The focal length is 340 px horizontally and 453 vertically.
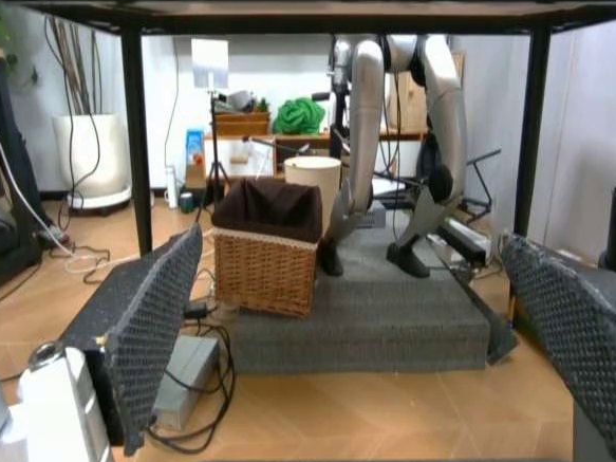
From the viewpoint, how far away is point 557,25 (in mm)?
882

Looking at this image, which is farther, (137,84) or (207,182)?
(207,182)

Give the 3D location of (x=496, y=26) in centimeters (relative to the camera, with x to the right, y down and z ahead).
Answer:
(51.0, -41.4, 91.3)

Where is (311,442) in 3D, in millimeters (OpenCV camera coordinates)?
(8, 384, 828)

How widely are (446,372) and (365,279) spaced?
0.357 metres

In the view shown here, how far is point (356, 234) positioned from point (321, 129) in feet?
3.155

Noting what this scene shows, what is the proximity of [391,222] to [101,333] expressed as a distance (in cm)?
174.5

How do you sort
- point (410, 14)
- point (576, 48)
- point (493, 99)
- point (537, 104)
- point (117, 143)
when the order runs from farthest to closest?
point (117, 143) → point (493, 99) → point (576, 48) → point (537, 104) → point (410, 14)

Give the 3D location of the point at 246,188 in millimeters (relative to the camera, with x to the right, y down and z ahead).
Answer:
(-234, -122, 1323)

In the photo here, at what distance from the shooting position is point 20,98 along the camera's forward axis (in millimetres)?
2494

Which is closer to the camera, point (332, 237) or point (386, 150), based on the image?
point (332, 237)

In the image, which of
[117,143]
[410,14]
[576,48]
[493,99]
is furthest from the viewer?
[117,143]

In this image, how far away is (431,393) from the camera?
37.12 inches

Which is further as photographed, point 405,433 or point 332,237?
point 332,237

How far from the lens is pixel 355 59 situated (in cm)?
103.4

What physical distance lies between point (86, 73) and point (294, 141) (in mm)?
1474

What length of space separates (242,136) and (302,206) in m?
1.102

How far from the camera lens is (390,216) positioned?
1.844 meters

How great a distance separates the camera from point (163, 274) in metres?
0.095

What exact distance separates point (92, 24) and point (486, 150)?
1949mm

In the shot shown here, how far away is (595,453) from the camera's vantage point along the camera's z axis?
536mm

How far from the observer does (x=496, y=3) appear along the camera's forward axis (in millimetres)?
628

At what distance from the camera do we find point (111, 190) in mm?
2310
